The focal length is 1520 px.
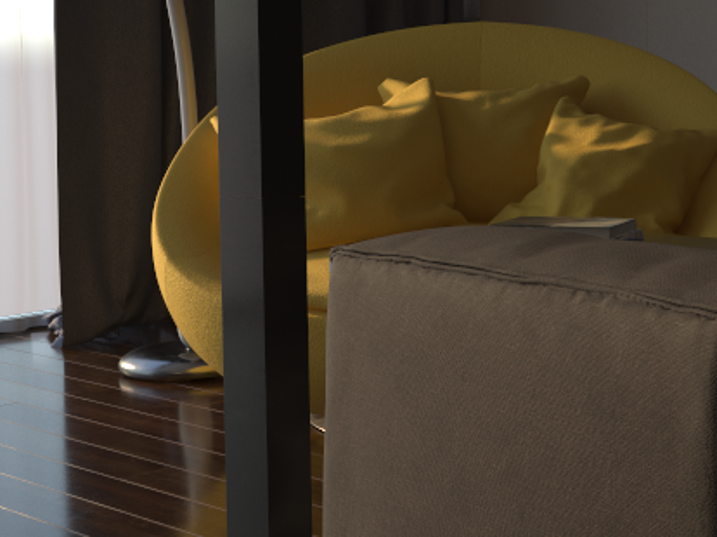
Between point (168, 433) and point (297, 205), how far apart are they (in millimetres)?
1815

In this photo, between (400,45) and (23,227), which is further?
(23,227)

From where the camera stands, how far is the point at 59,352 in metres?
5.02

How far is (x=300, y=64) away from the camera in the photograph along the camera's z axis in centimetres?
209

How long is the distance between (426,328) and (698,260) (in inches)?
12.8

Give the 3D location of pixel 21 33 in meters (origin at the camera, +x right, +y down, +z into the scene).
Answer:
(-1.10, -0.79, 5.35)

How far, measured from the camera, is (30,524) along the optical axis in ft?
10.3

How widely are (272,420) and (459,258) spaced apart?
0.58m

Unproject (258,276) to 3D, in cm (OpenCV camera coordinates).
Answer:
(-13, 1, 209)

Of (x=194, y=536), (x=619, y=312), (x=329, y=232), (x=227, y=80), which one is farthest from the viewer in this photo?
(x=329, y=232)

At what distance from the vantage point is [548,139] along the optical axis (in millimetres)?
3877

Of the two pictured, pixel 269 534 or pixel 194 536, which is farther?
pixel 194 536

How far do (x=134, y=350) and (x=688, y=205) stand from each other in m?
1.72

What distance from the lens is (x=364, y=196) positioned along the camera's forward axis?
12.4 feet

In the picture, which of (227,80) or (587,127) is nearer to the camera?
(227,80)

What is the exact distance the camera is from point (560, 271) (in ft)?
4.86

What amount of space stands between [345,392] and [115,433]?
219cm

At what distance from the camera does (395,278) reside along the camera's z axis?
168cm

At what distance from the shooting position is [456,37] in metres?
4.36

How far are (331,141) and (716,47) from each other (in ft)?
6.53

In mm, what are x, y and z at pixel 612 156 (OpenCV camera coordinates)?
(621, -274, 3732)

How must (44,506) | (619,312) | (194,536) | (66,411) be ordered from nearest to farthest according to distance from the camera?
(619,312)
(194,536)
(44,506)
(66,411)

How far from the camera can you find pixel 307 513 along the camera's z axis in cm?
217
